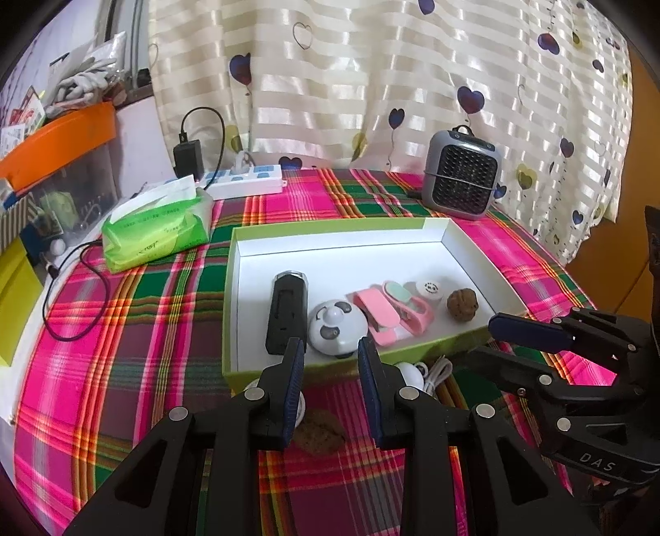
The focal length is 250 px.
Input: Depth estimate for the box at [437, 239], please. Measure in centimetres. Number only.
Output: 29.1
Input: depth of point [399, 72]
Measure in centimetres. Number only.
Output: 32.5
Input: How far is point [194, 301] beyond point [353, 346] as seen from the camera, in centimetres? Number only.
Output: 3.5
Input: I want to know how far point [349, 433] is from the camera. Measure in centimetres. Number only.
Output: 13.5
